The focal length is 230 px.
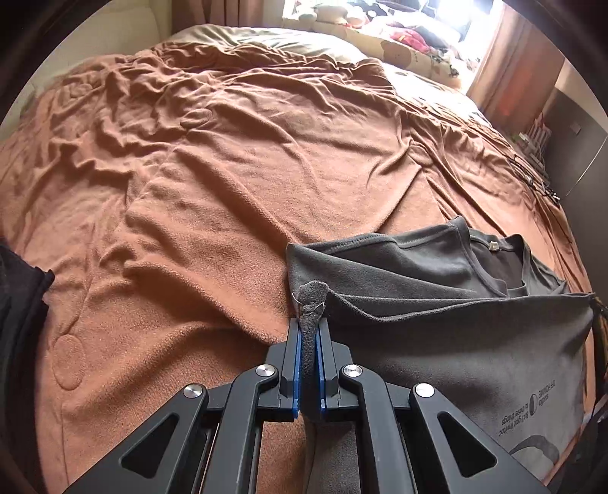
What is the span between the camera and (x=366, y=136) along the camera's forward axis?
1.105ft

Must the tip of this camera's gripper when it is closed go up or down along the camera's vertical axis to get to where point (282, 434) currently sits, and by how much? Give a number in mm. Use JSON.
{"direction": "down", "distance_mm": 77}

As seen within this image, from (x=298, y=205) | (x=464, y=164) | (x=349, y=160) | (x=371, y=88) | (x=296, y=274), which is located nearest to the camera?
(x=296, y=274)

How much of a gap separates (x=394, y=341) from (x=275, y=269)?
107mm

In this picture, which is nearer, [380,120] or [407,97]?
[380,120]

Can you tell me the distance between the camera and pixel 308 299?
0.393 feet

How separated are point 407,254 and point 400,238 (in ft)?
0.09

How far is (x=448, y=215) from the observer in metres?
0.28

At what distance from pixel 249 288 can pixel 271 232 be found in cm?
5.6

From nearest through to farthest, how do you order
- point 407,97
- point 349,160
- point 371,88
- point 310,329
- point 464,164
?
1. point 310,329
2. point 349,160
3. point 464,164
4. point 371,88
5. point 407,97

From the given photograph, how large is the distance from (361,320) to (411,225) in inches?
6.80

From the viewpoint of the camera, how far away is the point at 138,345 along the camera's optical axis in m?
0.13

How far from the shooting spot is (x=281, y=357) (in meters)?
0.09

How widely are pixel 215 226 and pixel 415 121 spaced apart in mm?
432

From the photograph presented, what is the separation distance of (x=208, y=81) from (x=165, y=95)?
4.32 inches

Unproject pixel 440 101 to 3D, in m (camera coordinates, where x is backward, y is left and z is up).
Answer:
(-0.618, -0.518, 0.621)

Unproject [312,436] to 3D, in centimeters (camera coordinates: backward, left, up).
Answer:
(-11.8, -0.5, -10.9)

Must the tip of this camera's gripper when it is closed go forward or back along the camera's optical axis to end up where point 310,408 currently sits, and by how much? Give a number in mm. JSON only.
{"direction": "back", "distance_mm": 31}

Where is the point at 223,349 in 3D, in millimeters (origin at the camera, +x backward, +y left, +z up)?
(-146, 55, -58)

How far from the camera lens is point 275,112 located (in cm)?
31.5

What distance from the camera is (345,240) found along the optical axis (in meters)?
0.20

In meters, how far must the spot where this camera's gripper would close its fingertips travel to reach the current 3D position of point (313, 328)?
0.02

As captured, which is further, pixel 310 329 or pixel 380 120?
pixel 380 120

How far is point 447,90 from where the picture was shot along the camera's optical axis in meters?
0.82

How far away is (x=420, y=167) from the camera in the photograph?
326 mm

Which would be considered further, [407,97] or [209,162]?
[407,97]

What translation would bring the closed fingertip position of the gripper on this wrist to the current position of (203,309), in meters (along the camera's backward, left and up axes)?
(-0.020, 0.070, 0.002)
